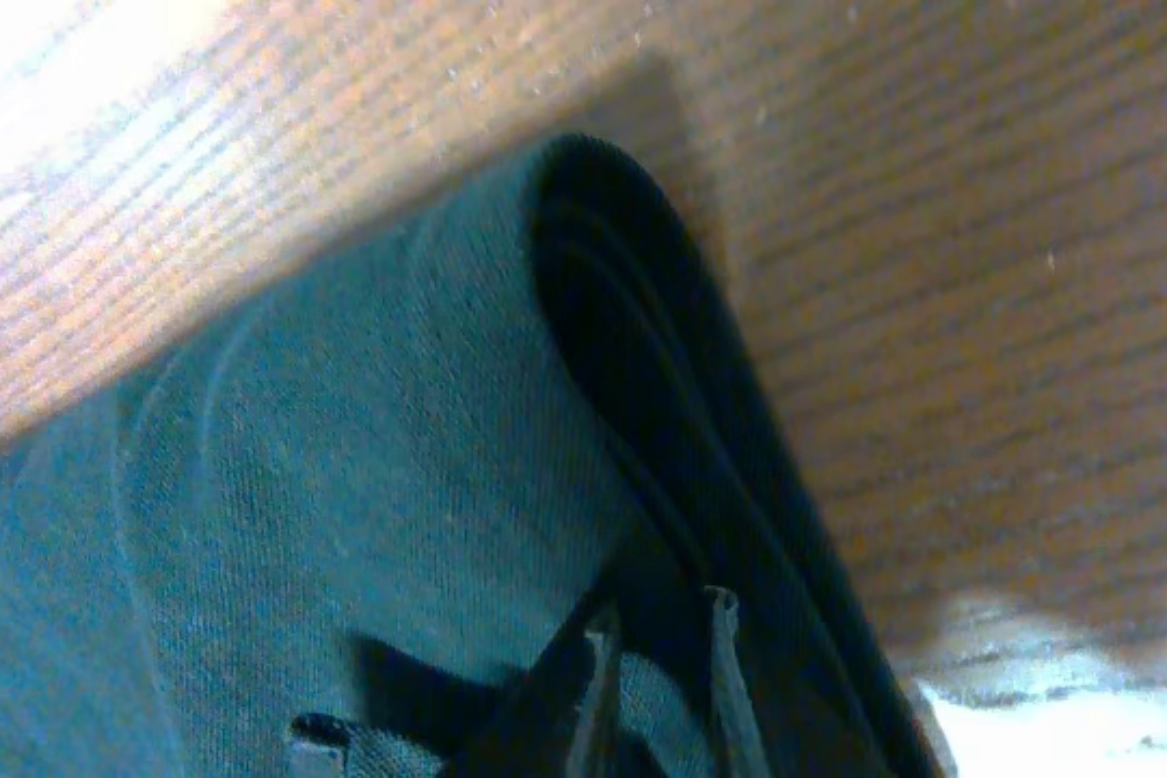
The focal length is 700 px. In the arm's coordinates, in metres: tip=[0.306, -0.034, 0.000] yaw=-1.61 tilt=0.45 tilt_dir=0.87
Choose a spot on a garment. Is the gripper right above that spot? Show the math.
Garment: pixel (446, 457)
Spot straight below the gripper: (662, 643)
Gap right in the picture ≈ -0.027 m
Gap up in the picture ≈ 0.026 m
Picture right, in the arm's axes = (cos(yaw), sin(yaw)) = (cos(-1.61), sin(-1.61)) = (-0.039, -0.999)
Picture up, in the arm's axes = (-sin(yaw), cos(yaw)) = (0.999, -0.039)
Move = gap right × picture right + gap up × picture up = -0.027 × (-0.039, -0.999) + 0.026 × (0.999, -0.039) = (0.027, 0.026) m
Target = tip + move = (0.306, -0.034) + (0.027, 0.026) = (0.333, -0.008) m
Length of the move = √(0.027² + 0.026²) = 0.037 m
Lined up (within 0.02 m)? 0.037 ≥ 0.02, so no
